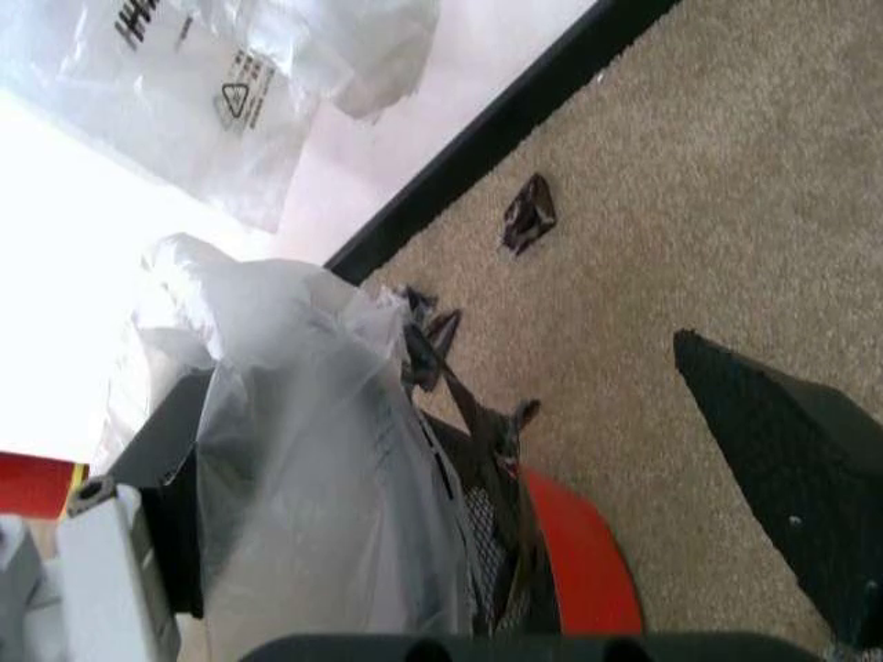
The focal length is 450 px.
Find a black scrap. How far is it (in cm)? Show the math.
Location: (529, 217)
Edges: (512, 201), (546, 231)
Apparent size = sqrt((546 - 512)**2 + (231 - 201)**2) = 45 px
Actual size ~ 4.4 cm
Distance = focal length * actual size / apparent size = 450 * 4.4 / 45 = 44.0 cm
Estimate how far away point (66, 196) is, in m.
0.410
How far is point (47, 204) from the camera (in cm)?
41.1
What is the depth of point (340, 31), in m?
0.227
